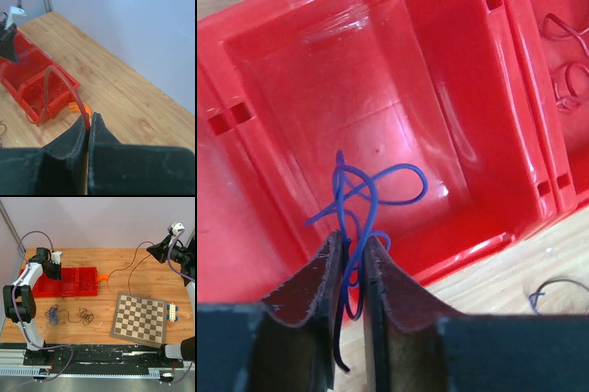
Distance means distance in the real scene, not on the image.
Between point x=481, y=34 and point x=541, y=221, the distance is 95 mm.
The camera sees point x=569, y=274 at a depth of 308 mm.
From the viewpoint of this photo, point x=481, y=34 is 156 mm away.
Along the camera's viewing axis, point x=321, y=72 is 207 mm out.
Between point x=541, y=221 and point x=491, y=218, the lens is nearest to point x=541, y=221.
